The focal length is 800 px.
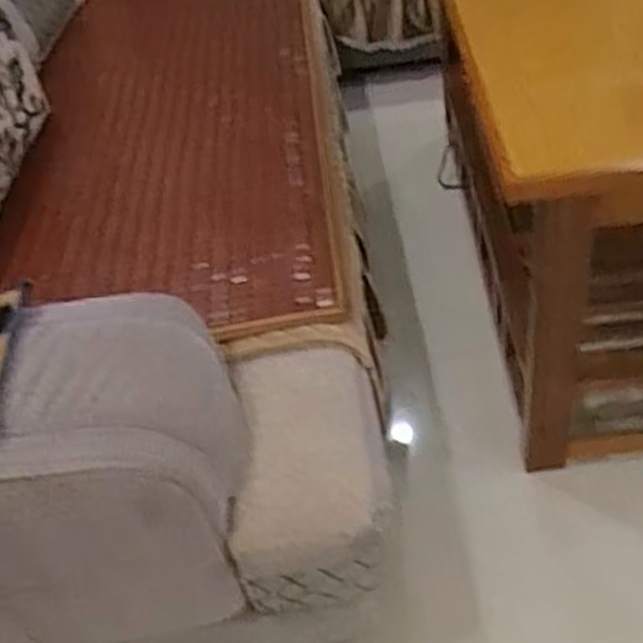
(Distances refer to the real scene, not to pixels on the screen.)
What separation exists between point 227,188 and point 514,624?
3.111 feet

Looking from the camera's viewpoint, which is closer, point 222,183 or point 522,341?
point 522,341

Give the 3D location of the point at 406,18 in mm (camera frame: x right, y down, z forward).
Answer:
(263, -937, 2424)

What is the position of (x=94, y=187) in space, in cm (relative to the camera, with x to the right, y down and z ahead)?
(-49.2, -29.2, 175.9)

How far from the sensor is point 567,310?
1225 millimetres

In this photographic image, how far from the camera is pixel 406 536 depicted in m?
1.405

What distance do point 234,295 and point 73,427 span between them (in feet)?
1.486

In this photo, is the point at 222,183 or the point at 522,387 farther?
the point at 222,183

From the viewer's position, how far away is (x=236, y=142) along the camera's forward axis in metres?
1.717

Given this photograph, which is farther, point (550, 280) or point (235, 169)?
point (235, 169)

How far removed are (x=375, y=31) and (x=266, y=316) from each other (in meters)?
1.579

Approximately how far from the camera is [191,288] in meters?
1.321

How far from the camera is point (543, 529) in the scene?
53.85 inches

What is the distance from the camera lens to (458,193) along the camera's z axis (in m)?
2.148

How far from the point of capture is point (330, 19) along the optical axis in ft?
8.193

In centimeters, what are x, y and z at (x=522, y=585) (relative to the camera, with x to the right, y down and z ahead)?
(33.3, 43.6, 131.0)

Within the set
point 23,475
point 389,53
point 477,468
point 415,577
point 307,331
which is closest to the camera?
point 23,475

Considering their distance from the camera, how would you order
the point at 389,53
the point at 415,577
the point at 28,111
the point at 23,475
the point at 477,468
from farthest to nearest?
1. the point at 389,53
2. the point at 28,111
3. the point at 477,468
4. the point at 415,577
5. the point at 23,475

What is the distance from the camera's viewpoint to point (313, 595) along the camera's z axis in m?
1.083

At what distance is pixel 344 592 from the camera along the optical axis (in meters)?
1.088

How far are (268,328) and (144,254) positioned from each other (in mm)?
343

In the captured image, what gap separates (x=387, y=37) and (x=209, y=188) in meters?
1.160

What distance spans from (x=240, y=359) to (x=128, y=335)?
21.5 cm
